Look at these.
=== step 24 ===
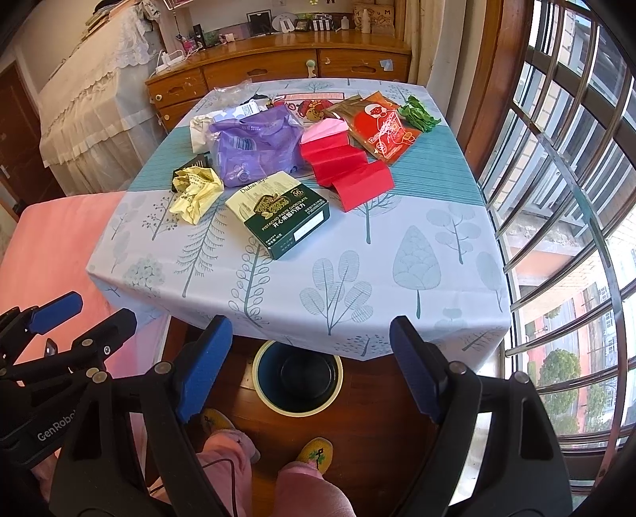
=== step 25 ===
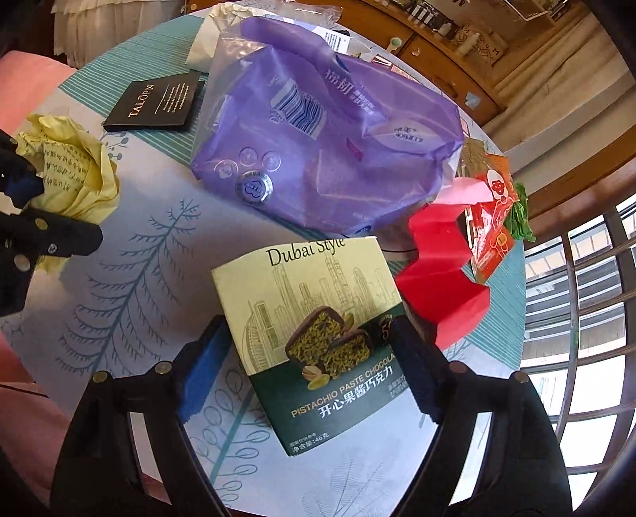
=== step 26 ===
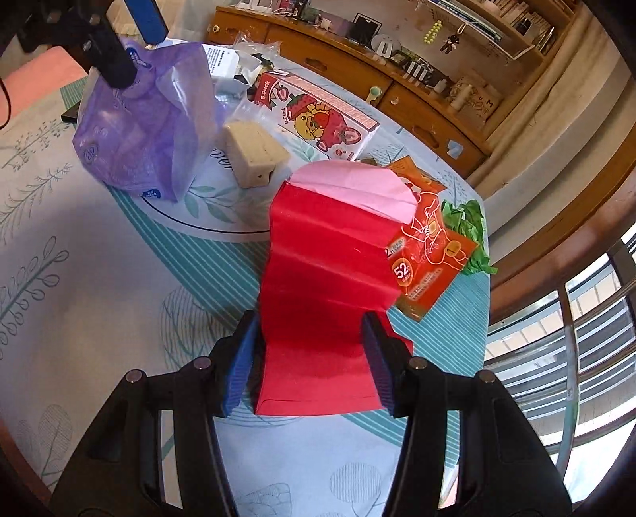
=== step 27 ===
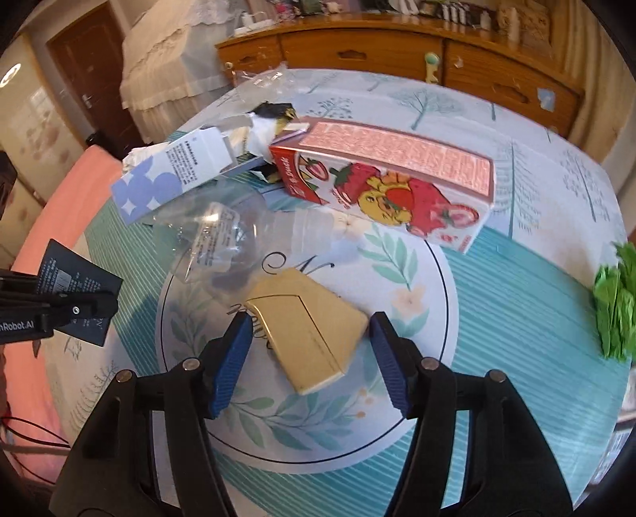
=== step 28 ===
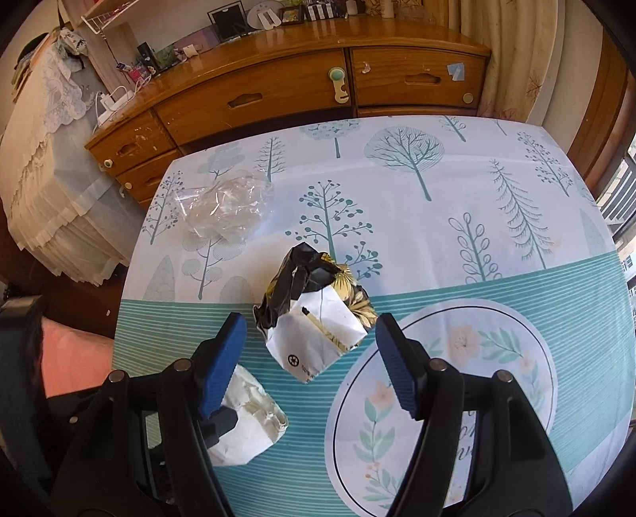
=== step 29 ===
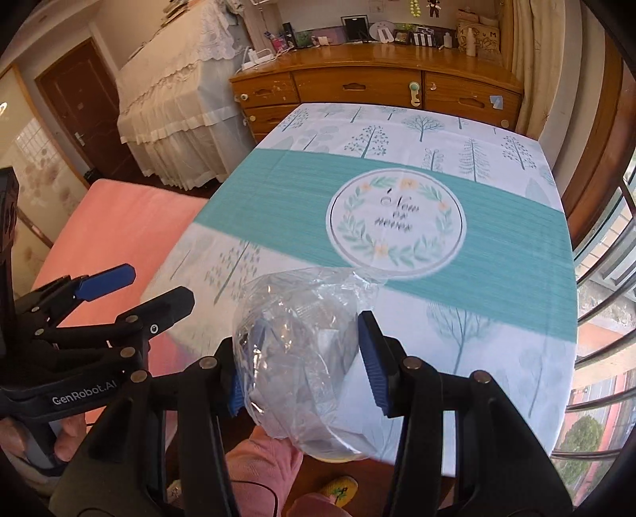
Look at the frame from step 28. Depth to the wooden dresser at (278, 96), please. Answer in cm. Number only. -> 47.9
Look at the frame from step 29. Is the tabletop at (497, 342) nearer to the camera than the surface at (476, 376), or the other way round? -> surface at (476, 376)
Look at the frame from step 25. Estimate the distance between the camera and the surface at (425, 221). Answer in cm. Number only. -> 15.5
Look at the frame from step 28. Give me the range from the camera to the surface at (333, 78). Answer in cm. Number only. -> 43.4
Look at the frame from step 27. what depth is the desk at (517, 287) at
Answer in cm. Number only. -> 11.6
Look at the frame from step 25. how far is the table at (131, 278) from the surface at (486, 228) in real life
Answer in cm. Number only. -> 31.0
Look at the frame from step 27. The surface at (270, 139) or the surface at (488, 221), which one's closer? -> surface at (488, 221)
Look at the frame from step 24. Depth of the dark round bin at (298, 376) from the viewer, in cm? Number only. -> 74.9
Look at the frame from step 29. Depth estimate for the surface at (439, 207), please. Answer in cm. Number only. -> 31.4
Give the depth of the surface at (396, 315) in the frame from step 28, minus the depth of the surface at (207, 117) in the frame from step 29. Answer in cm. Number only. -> -86.3
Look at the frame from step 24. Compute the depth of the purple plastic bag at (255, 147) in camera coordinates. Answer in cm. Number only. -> 31.4
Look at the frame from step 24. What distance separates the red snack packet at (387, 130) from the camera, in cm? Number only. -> 35.7
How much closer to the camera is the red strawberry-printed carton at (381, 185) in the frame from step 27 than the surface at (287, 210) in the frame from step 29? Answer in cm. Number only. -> 25.1
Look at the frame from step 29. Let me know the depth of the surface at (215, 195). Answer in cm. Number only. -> 45.5
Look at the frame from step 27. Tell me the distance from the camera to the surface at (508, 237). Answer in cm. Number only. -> 13.5
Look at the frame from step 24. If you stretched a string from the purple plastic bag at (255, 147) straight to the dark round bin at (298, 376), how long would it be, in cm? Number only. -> 72.0
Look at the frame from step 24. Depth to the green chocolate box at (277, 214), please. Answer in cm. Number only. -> 27.0
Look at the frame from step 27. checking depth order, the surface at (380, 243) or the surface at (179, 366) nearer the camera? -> surface at (179, 366)
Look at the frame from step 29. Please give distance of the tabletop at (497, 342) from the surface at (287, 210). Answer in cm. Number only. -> 34.3
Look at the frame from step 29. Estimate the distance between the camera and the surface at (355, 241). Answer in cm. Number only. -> 31.6
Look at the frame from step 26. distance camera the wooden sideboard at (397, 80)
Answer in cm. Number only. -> 53.2
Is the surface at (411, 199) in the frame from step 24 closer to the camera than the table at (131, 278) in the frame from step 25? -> Nope
